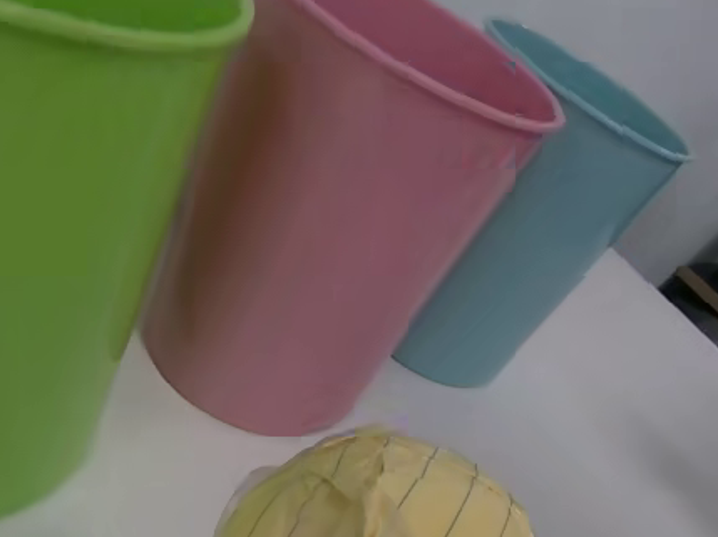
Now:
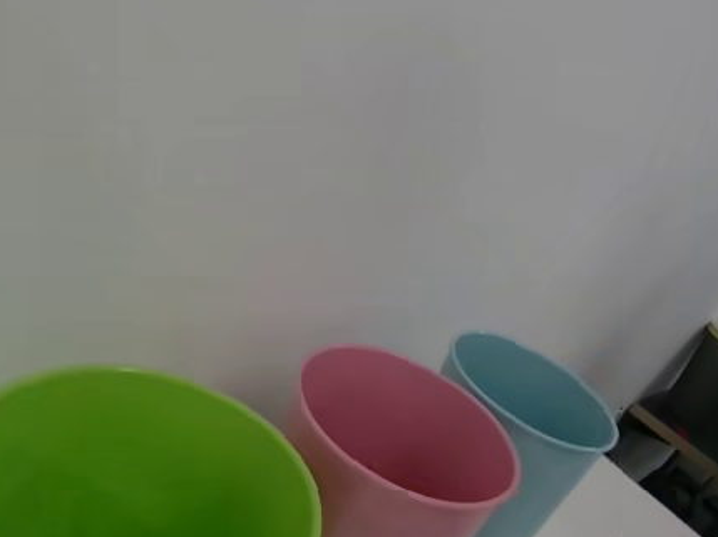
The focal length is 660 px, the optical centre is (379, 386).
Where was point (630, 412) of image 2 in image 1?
[676, 275]
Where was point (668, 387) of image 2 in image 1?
out of view
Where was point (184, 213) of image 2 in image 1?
out of view
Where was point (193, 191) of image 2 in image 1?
out of view
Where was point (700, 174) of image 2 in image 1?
out of view
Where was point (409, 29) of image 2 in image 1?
out of view
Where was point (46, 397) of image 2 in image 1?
out of view
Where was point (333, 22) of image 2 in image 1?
out of view
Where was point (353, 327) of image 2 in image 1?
hidden
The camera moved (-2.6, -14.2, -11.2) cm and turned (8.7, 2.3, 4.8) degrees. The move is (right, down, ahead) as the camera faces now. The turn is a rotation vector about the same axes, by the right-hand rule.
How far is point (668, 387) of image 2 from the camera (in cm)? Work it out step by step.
Match in image 1: out of view, so can't triangulate
Depth by eye ≈ 176.5 cm
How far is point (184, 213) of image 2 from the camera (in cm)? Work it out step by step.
Match in image 1: out of view, so can't triangulate
Depth by eye ≈ 43.0 cm
